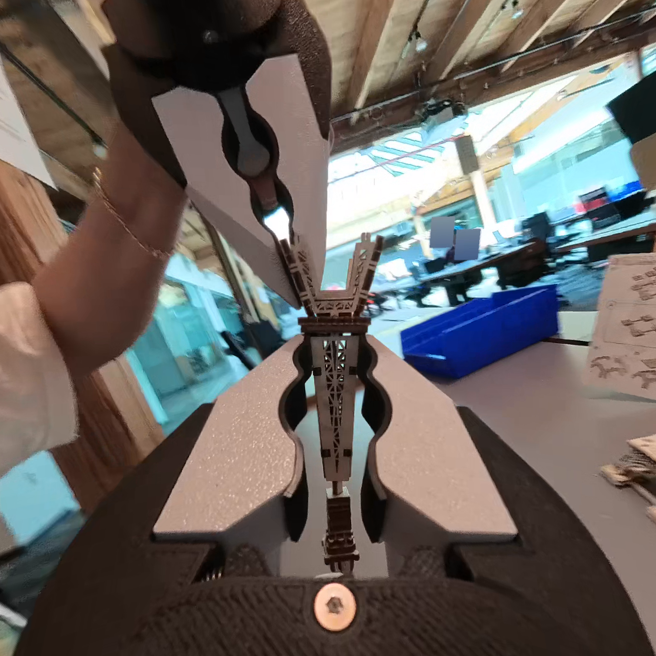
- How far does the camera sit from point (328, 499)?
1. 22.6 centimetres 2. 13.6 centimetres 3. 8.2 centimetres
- 2
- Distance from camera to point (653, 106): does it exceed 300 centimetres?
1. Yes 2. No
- 2
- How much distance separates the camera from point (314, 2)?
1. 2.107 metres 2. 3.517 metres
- 2
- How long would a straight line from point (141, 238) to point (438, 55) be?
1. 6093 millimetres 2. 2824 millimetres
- 1
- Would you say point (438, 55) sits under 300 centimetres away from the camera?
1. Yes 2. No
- 2
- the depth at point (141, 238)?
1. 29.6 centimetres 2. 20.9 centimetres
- 1
